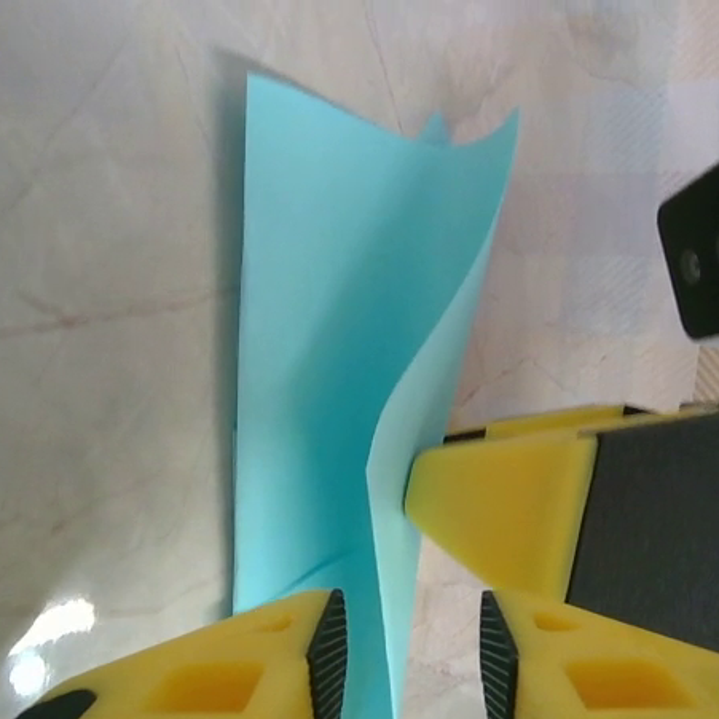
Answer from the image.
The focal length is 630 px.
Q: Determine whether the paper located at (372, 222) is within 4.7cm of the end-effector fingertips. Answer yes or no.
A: No
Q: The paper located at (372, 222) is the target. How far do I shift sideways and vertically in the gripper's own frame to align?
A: Left: 0.8cm, up: 4.4cm
